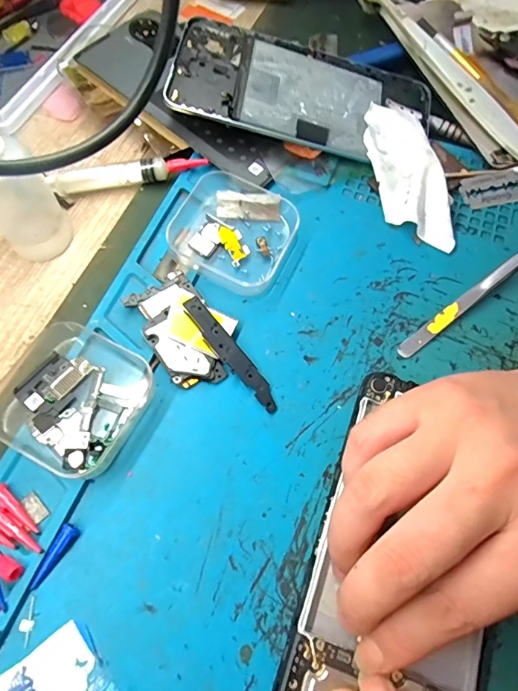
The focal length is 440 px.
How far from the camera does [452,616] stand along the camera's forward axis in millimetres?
147

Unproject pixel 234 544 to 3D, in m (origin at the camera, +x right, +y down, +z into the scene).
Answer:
(-0.011, 0.088, 0.197)

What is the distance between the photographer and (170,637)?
0.181 metres

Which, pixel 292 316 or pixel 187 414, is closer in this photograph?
pixel 187 414

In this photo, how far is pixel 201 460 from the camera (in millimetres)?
211

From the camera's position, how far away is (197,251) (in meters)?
0.251

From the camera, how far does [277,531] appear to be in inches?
7.86

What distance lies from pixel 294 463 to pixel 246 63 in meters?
0.245

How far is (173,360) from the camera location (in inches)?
8.79

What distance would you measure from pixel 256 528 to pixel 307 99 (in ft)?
0.836

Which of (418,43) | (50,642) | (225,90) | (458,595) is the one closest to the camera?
(458,595)

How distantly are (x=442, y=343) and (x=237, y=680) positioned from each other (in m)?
0.183

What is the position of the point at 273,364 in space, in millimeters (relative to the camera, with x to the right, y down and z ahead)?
(8, 10, 233)

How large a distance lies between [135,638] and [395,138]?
303 mm

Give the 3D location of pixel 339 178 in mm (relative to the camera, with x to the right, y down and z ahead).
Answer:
(51, -107, 285)

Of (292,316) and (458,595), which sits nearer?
(458,595)

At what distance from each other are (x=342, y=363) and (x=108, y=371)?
0.394ft

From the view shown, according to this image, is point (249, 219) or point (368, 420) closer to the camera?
point (368, 420)

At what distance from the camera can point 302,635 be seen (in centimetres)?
17.7

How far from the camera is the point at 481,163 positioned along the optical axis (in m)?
0.288

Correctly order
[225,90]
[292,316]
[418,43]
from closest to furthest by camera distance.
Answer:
1. [292,316]
2. [225,90]
3. [418,43]

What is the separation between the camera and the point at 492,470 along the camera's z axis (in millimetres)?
146

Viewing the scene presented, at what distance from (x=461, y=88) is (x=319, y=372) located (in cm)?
22.2
